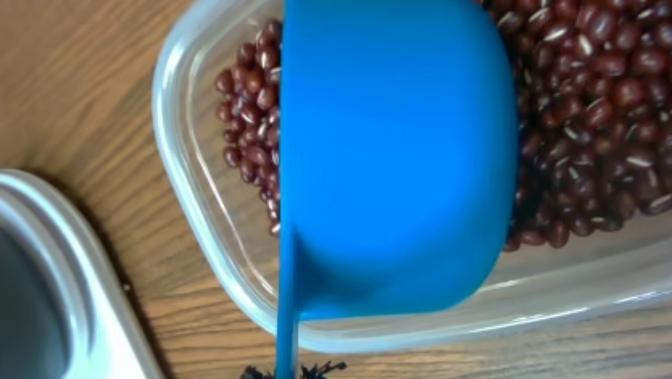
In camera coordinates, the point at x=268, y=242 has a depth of 7.2 inches.
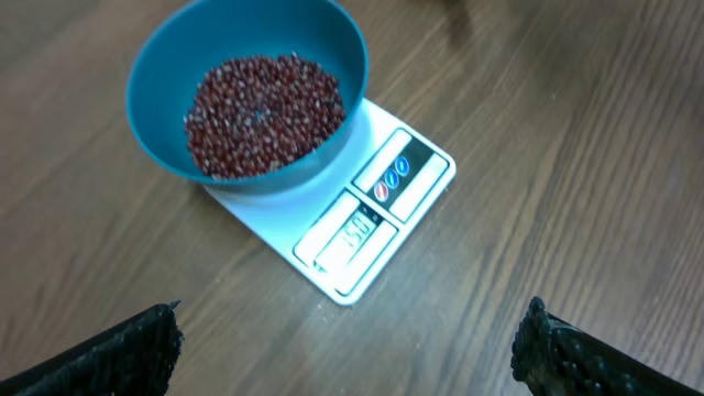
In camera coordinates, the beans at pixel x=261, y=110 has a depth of 11.5 inches.
